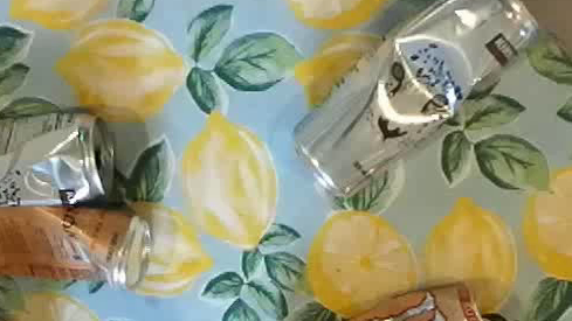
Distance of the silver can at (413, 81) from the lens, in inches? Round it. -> 20
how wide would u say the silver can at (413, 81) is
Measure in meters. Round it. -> 0.06
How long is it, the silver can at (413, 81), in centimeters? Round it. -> 15
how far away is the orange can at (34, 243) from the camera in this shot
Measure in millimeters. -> 604
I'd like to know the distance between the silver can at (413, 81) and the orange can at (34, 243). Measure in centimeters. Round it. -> 28
